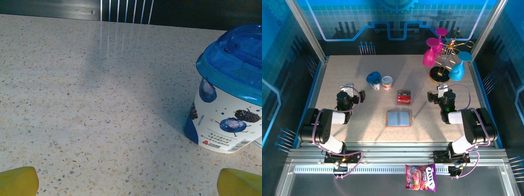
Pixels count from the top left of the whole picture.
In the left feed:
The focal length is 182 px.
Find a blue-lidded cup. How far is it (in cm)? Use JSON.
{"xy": [236, 93], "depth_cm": 13.1}
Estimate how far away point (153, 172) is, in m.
0.180
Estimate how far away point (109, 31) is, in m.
0.382
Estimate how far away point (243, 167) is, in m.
0.194
